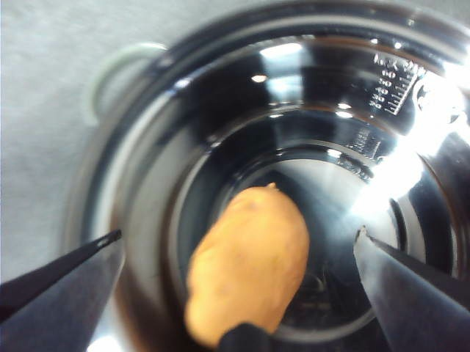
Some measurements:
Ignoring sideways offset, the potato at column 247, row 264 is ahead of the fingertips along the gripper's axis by 0.027 metres.
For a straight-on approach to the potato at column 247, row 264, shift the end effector 0.003 metres to the right and 0.032 metres down.
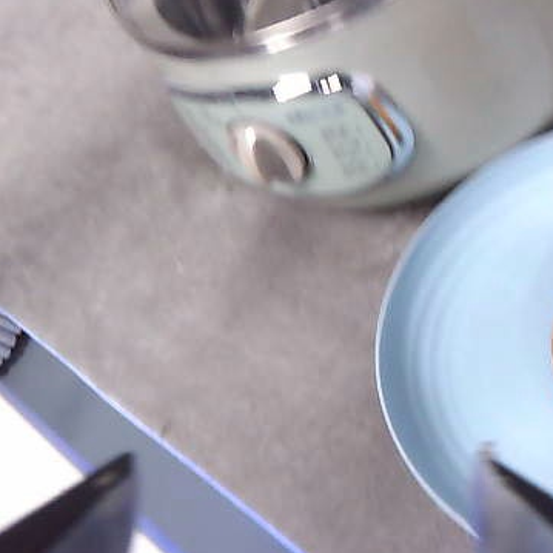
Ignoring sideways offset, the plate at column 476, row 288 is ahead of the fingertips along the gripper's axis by 0.199 metres.
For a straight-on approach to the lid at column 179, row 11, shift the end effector 0.063 metres to the left and 0.098 metres up.
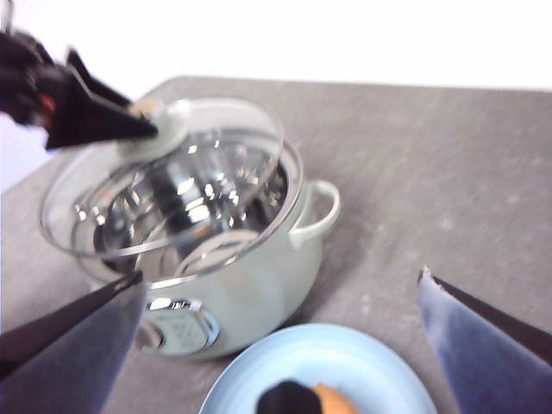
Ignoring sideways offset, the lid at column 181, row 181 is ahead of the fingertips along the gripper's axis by 0.337 metres.
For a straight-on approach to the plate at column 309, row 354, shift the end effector 0.026 metres to the right and 0.195 metres down.
